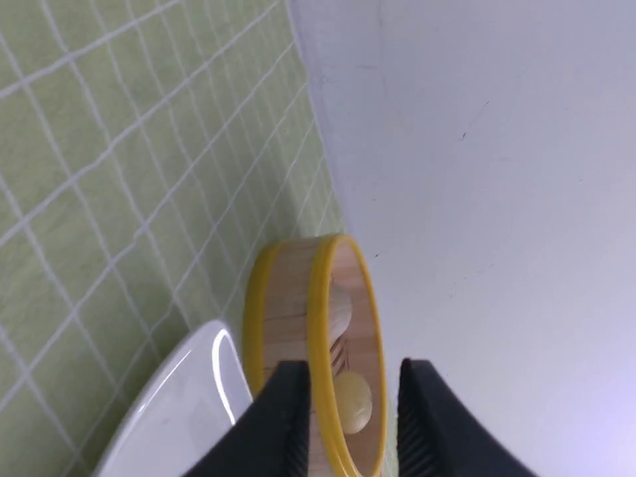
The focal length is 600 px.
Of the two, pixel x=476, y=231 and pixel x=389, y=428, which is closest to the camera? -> pixel x=476, y=231
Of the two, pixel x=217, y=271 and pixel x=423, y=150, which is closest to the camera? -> pixel x=217, y=271
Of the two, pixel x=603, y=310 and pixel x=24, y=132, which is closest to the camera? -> pixel x=24, y=132
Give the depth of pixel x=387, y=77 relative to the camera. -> about 71.2 centimetres
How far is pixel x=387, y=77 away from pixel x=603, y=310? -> about 44.2 centimetres
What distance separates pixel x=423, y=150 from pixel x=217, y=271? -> about 41.4 centimetres
